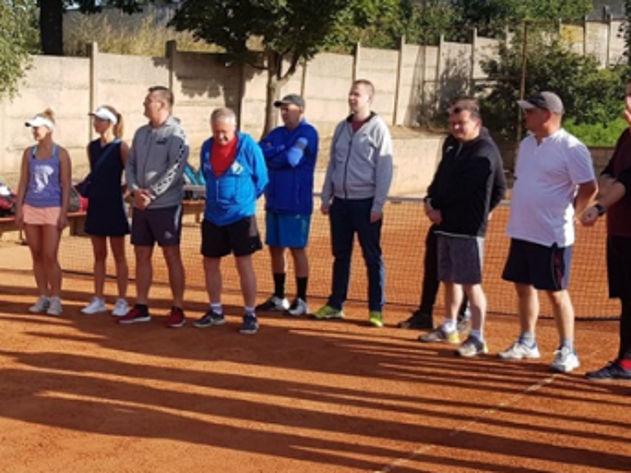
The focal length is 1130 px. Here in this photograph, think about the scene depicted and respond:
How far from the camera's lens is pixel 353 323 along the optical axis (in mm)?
10527

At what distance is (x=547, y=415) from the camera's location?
7.56 m

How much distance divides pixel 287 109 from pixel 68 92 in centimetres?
1201

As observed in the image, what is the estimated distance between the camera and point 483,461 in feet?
21.4

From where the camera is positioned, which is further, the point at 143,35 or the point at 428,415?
the point at 143,35

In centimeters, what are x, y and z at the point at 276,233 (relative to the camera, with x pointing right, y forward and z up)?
(-38, 1085, 2)

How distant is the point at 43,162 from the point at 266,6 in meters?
14.8

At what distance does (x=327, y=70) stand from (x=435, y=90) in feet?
16.5

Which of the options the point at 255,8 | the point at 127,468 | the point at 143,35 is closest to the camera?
the point at 127,468

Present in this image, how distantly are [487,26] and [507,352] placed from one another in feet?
86.6

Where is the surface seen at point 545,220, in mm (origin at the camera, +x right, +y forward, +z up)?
(1620, 8416, 100)

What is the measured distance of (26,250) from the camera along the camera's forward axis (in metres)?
15.2

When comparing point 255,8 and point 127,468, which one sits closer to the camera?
point 127,468

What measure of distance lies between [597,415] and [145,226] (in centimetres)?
433

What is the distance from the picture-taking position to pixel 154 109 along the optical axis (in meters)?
9.76

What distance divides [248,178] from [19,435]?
3.81m

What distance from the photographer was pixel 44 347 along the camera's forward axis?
9165mm

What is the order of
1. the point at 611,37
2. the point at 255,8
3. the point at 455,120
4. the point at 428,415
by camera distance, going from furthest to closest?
the point at 611,37, the point at 255,8, the point at 455,120, the point at 428,415

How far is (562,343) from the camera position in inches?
344

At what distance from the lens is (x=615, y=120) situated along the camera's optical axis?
110 ft

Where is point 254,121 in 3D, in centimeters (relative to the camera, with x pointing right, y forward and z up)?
(-147, 2696, 269)

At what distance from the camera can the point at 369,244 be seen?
407 inches

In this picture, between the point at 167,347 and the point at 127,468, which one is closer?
the point at 127,468
